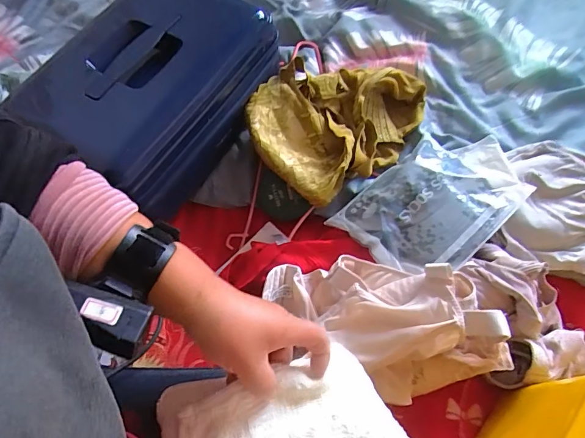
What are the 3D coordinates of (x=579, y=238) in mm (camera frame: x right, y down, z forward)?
(359, 25, 506)

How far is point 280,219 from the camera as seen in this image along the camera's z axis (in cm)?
56.7

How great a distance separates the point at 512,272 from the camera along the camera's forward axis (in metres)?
0.461

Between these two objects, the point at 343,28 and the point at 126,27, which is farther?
the point at 343,28

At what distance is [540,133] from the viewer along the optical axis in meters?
0.620

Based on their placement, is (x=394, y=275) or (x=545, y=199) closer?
(x=394, y=275)

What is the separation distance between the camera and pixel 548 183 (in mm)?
530

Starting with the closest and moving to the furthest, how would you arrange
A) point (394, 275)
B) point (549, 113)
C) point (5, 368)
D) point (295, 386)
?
point (5, 368)
point (295, 386)
point (394, 275)
point (549, 113)

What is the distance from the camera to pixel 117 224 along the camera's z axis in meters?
0.295

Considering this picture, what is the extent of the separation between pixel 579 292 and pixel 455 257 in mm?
195

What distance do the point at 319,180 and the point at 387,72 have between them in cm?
20.0

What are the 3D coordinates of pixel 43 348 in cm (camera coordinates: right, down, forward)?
(-10.0, 5.2, 16.2)

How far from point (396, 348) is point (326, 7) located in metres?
0.605

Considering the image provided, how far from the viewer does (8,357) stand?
0.479 feet

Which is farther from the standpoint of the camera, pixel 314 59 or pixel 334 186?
pixel 314 59

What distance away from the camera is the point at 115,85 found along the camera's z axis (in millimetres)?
475

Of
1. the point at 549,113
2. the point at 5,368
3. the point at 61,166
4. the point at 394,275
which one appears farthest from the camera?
the point at 549,113

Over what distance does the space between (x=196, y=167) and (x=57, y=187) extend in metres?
0.258

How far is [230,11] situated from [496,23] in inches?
18.20

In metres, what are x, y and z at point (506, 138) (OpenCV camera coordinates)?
(0.325, -0.123, 0.614)

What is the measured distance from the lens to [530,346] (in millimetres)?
453

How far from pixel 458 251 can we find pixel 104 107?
447 mm

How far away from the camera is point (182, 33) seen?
0.517 meters
